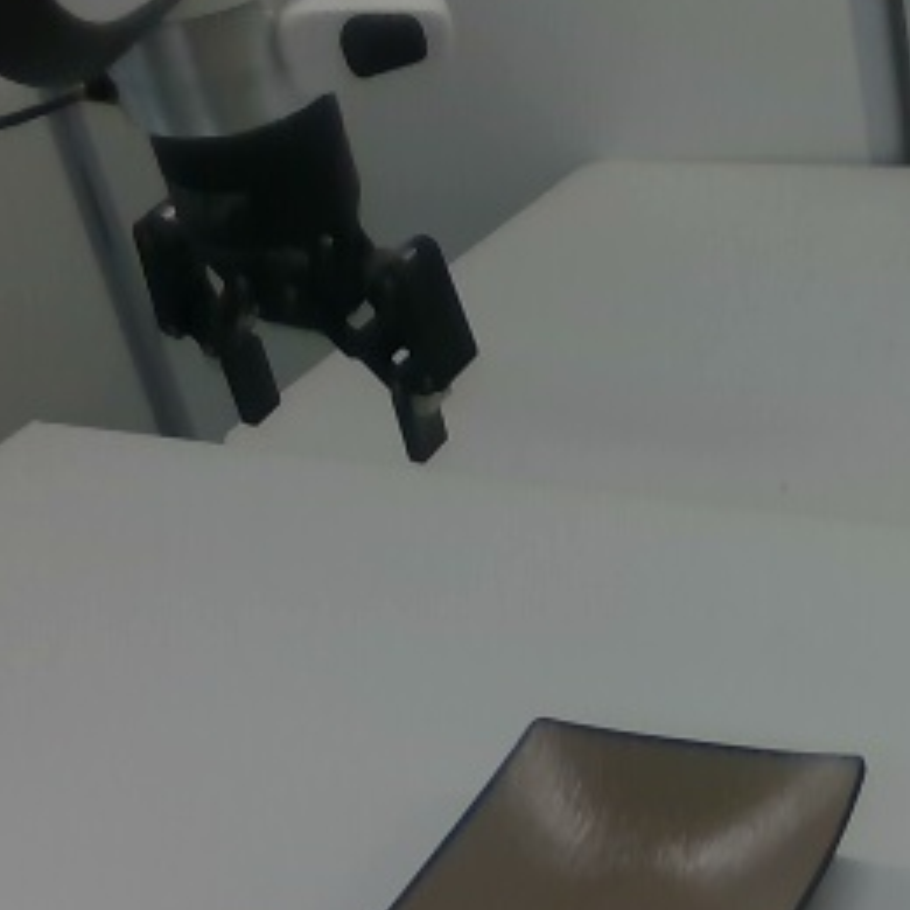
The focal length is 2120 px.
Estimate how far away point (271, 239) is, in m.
0.839
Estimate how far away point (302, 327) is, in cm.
89.5
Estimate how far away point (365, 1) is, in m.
0.802
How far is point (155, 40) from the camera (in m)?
0.777
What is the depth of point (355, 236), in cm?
86.3
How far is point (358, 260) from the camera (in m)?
0.862
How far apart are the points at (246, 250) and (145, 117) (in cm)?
6.5
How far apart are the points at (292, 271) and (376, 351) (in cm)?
4.7
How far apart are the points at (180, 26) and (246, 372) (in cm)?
20.4
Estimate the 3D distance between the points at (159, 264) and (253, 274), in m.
0.055
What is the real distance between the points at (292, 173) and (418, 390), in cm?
10.9
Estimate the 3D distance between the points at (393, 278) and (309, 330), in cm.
6.6
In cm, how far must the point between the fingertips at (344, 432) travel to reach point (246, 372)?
5.1
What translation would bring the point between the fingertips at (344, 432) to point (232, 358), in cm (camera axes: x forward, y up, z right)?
-0.9, 3.2, -4.8
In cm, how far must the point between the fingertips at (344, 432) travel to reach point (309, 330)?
6.4
